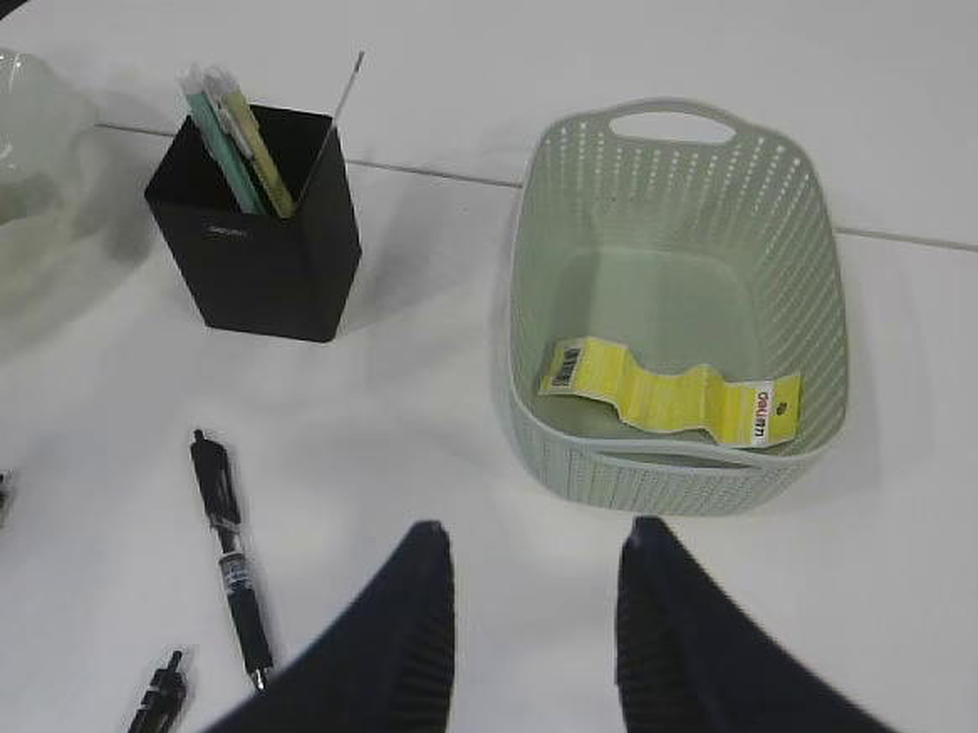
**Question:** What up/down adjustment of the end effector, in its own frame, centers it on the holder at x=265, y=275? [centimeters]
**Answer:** down by 5.7 cm

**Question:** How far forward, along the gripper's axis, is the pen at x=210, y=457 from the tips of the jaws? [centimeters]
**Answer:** 26.5 cm

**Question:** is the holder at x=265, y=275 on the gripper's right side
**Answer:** no

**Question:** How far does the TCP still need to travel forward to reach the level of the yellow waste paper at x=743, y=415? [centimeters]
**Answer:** 28.5 cm

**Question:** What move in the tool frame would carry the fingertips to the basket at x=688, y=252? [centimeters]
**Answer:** right by 10.3 cm, down by 7.1 cm, forward by 39.0 cm

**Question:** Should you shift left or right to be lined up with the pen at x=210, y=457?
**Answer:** left

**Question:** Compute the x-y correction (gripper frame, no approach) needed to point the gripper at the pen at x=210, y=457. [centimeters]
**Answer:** left by 15.7 cm, down by 13.9 cm

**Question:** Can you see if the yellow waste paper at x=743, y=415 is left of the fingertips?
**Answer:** no

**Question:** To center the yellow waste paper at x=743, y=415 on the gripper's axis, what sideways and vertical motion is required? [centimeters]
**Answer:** right by 11.7 cm, down by 12.9 cm

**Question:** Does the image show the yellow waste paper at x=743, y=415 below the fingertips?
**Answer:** no

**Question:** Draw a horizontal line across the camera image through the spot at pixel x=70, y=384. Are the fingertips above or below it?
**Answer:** below

